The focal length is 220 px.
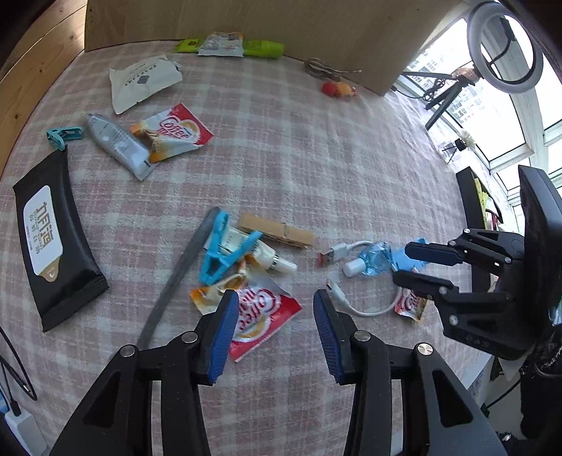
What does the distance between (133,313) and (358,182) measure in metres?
0.24

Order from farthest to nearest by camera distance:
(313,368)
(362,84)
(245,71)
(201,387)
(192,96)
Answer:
(362,84), (245,71), (192,96), (313,368), (201,387)

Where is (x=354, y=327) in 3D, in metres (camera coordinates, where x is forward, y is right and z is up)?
(0.081, 0.031, -0.042)

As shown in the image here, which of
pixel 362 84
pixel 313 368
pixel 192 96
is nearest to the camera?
pixel 313 368

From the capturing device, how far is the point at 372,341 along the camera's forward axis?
68mm

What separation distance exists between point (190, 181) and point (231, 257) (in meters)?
0.07

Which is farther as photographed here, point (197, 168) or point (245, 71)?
point (245, 71)

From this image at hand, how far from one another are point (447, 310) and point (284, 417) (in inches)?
6.10

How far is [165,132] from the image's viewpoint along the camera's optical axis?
0.514 feet

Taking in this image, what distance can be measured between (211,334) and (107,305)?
102mm

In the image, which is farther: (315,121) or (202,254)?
(315,121)

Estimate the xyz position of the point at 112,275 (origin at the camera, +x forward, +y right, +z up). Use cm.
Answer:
(11.8, -12.1, -3.2)

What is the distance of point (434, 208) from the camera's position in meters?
0.28

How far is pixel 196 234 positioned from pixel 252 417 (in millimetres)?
153

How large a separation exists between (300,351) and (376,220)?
0.15 meters

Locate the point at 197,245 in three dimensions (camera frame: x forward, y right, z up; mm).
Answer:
(146, -60, -12)

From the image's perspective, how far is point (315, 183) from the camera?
0.666ft

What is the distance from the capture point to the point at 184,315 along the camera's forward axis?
13.1 cm

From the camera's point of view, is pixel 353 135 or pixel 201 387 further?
pixel 353 135

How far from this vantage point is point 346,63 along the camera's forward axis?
0.27 m

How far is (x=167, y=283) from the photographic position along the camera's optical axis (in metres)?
0.13

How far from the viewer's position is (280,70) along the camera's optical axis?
9.59 inches

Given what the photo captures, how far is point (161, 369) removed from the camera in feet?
0.19
